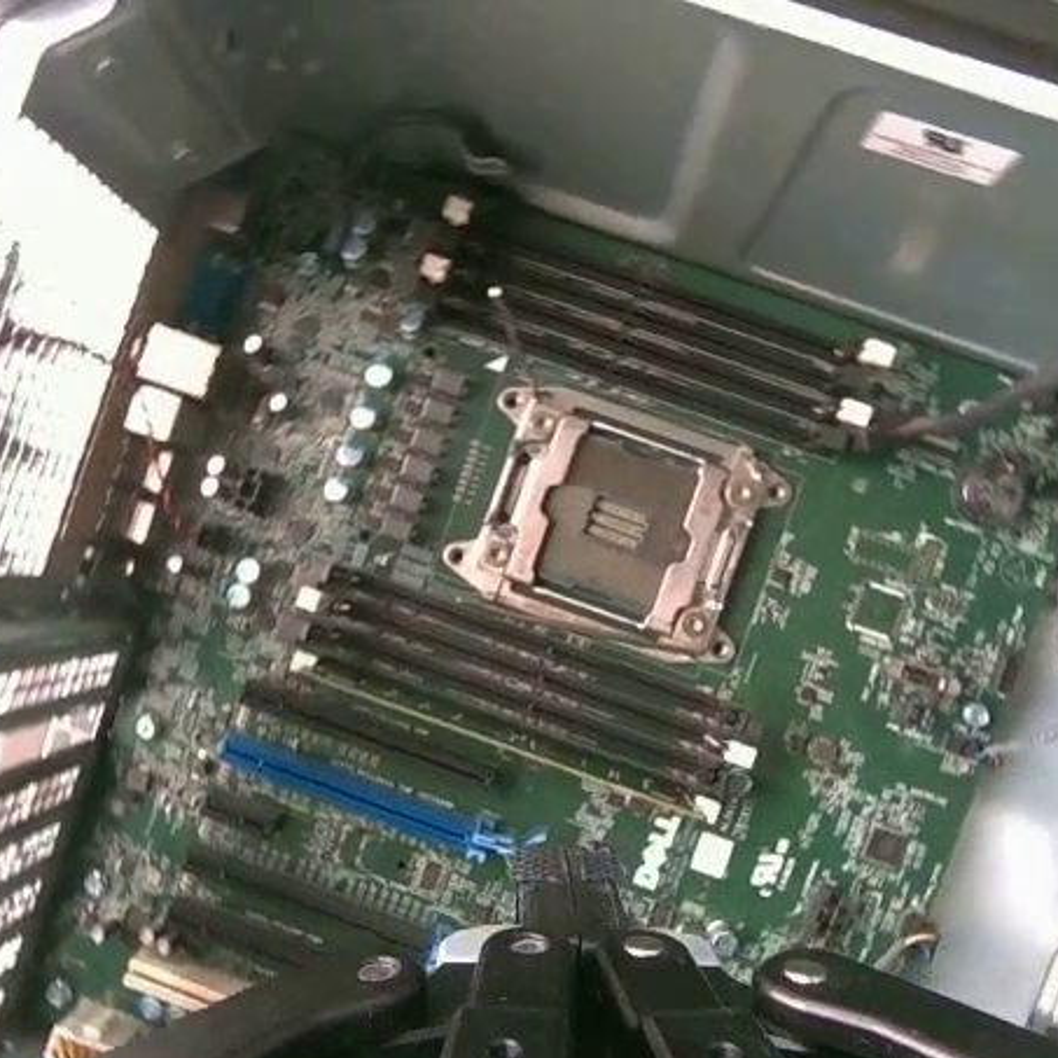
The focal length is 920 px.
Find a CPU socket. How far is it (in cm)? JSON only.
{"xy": [624, 512], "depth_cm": 30.9}
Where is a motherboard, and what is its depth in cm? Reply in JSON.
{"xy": [550, 550], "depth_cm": 31.0}
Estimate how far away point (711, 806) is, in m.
0.29
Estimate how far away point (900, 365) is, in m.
0.31
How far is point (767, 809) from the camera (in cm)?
30.9
